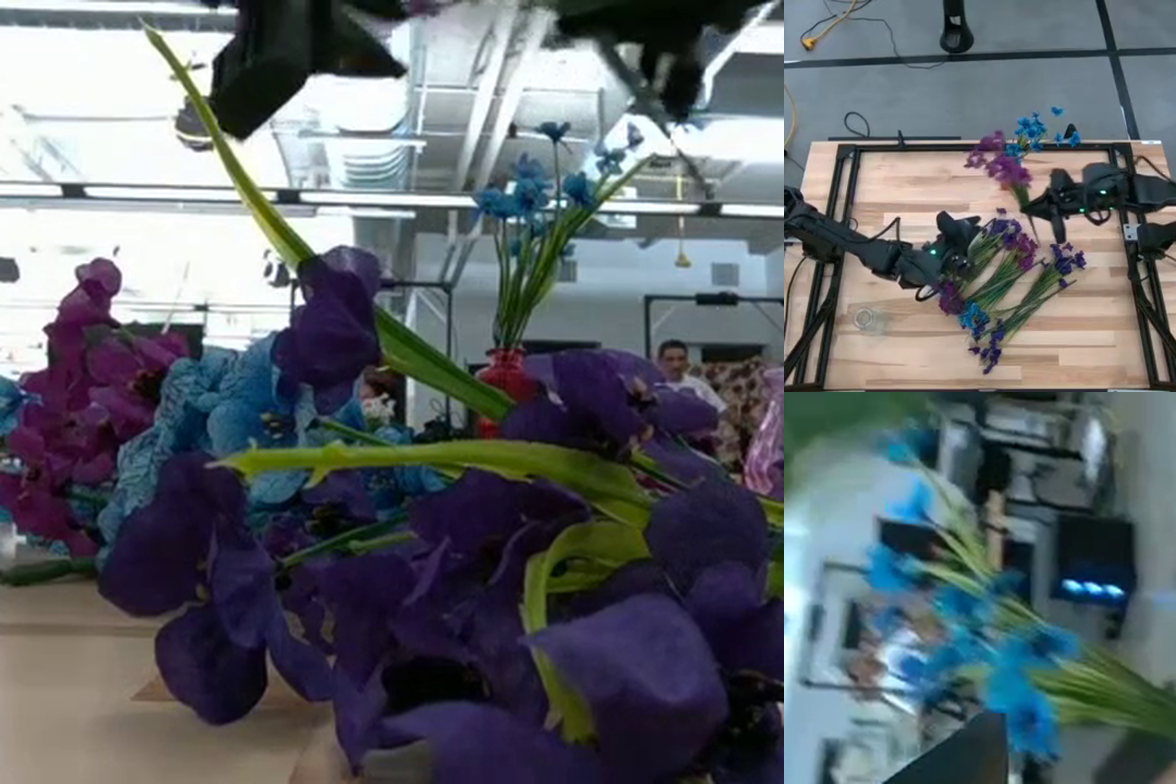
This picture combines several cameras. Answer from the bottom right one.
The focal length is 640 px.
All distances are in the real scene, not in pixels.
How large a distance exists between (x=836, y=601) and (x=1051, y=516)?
5.665ft

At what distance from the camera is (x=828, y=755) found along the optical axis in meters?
4.234

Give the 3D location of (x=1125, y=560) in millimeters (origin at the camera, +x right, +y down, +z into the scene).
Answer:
(835, -155, 3594)

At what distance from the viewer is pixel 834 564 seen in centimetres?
470.3

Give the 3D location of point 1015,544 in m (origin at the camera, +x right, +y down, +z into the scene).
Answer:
(0.239, -0.275, 4.164)

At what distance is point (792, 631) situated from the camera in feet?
14.755

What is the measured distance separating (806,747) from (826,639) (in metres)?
0.741

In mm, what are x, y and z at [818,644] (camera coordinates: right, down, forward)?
(-1088, 398, 4484)

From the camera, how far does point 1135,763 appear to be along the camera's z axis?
325.9 centimetres

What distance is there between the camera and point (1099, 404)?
492.3 cm

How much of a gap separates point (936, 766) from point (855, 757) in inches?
172.45

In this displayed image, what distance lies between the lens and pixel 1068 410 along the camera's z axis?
209.39 inches

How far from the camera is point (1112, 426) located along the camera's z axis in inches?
175.44

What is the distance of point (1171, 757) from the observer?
9.202 ft

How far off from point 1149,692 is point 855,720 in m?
4.155

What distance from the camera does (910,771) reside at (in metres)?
0.082

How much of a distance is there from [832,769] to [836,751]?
11.6cm
